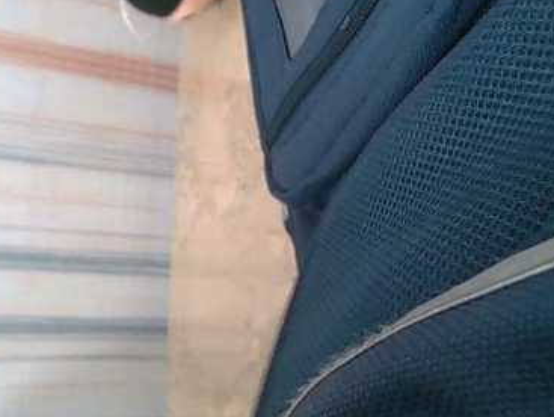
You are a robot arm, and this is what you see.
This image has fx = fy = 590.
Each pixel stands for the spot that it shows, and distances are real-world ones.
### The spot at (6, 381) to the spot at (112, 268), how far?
16.1 centimetres

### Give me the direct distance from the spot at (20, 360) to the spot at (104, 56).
35.4 centimetres

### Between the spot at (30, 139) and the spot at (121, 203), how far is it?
11.7 centimetres

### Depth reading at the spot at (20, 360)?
62.6 centimetres

